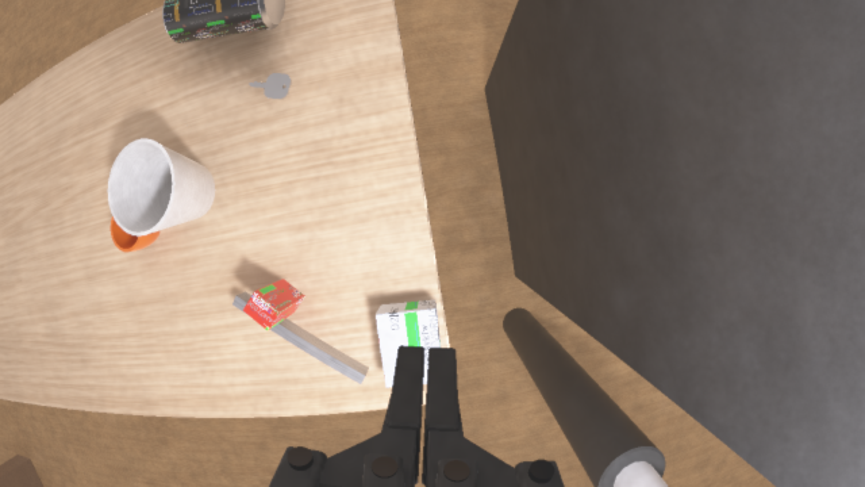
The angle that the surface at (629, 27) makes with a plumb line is 0 deg.
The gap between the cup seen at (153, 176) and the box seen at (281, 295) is 100 millimetres.
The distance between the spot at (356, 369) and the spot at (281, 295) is 99 millimetres.
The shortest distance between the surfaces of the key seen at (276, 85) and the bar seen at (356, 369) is 199 millimetres.
